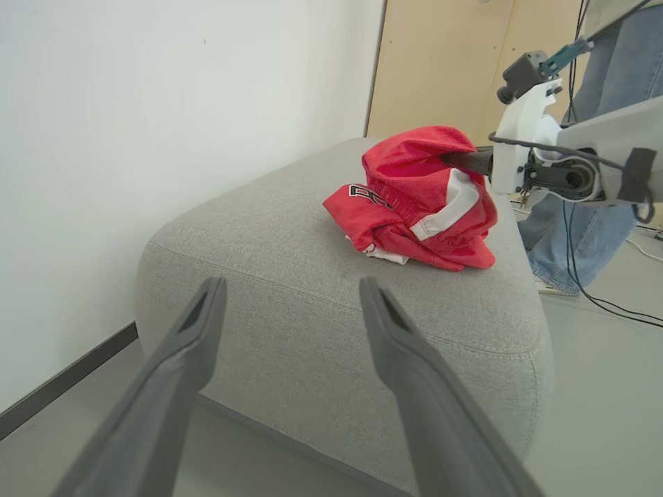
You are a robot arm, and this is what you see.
Query: If you measured straight from the pale wall located at (65, 139) to the spot at pixel (514, 259) with a ruler, what would you get? Round it.
Result: 28 inches
Query: If you measured straight from the spot at pixel (144, 72) to the spot at pixel (218, 58) with a ruler, what would you get? Round it.
Result: 8 inches
Query: If you measured straight from the spot at pixel (661, 355) to the spot at pixel (438, 340) with a ruler, what would you get? Round it.
Result: 38 inches
Query: If you measured straight from the spot at pixel (104, 65) to the spot at pixel (445, 21) with a ruler, what would you get? Round it.
Result: 64 inches
Query: What's the z-distance of the pale wall located at (65, 139) from the camera? Round it.
Result: 20 inches
Query: What is the distance between the camera and the spot at pixel (438, 340)? Round it.
Result: 14 inches
Query: Could you figure out which of the spot at pixel (144, 72) and the spot at pixel (445, 21) is farther away?
Result: The spot at pixel (445, 21)
